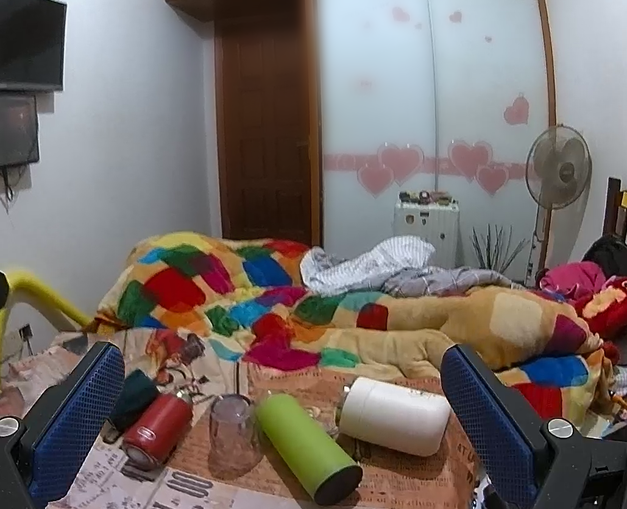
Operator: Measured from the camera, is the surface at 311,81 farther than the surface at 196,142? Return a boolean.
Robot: False
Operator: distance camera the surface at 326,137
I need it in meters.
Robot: 2.23 metres
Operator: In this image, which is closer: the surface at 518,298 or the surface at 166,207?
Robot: The surface at 518,298
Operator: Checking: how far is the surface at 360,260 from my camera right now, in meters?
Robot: 1.26 metres
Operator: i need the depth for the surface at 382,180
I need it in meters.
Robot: 2.24 metres
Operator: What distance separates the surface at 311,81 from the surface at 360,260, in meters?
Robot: 1.35 metres
